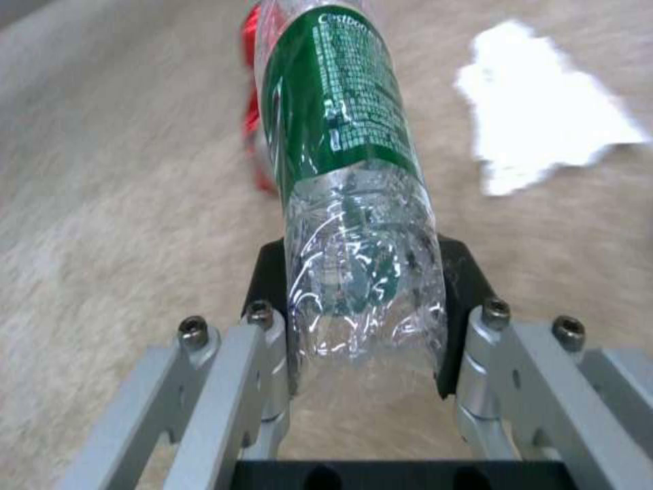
How far back from the lens is the spot at (614, 259)? Give it in mm.
That's 199 mm.
Nearer to camera: the spot at (311, 288), or the spot at (507, 82)?
Pretty sure it's the spot at (311, 288).
The spot at (320, 347) — depth? Give it in mm.
That's 88 mm.
Given the spot at (530, 265) and the spot at (498, 330), return the one farther from the camera.
Looks like the spot at (530, 265).
Report the point-to-point distance between the spot at (498, 330) and the spot at (614, 259). Give it in mm.
It comes to 172 mm.
Can you tell how far the spot at (554, 41) is from the camera? Give it in mm.
Depth: 265 mm.
